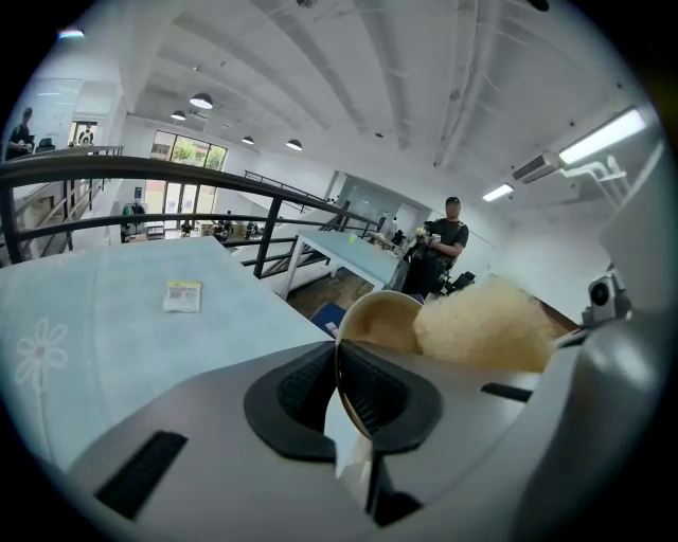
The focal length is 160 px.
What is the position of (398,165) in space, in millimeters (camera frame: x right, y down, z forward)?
(1928, -3037, 4243)

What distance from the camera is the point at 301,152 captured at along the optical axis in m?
5.32

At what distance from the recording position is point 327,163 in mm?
5078

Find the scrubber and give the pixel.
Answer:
(482, 327)

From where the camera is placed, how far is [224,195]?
5.47 metres

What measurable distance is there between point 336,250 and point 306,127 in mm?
6218

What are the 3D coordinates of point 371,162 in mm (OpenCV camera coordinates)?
(1136, -3279, 4540)

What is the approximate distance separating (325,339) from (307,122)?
21.480 feet

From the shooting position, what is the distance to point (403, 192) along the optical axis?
14.444 feet

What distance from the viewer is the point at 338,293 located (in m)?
2.07

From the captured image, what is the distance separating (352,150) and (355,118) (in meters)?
1.14

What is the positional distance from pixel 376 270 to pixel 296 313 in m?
0.82

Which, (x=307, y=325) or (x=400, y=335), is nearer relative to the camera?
(x=400, y=335)

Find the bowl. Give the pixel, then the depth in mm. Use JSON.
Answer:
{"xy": [384, 321], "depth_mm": 137}

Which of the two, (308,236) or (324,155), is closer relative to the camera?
(308,236)

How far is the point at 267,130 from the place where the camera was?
17.068 feet

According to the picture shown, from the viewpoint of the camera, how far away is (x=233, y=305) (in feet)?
1.14

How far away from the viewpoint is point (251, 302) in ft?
1.26

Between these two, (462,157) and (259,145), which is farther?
(259,145)
